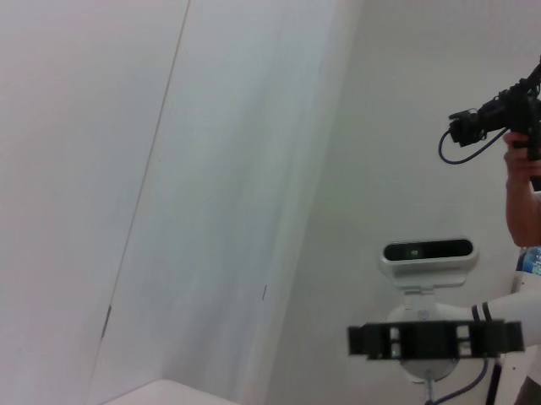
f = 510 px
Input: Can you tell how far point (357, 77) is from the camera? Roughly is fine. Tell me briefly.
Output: Somewhere near 1.7 m.
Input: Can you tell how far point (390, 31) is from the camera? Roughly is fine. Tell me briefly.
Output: Somewhere near 1.7 m.
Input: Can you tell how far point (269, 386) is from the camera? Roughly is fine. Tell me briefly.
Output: Somewhere near 1.7 m.
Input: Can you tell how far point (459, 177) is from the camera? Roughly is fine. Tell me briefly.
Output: Somewhere near 1.7 m.
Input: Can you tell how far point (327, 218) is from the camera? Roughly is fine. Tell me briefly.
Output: Somewhere near 1.8 m.
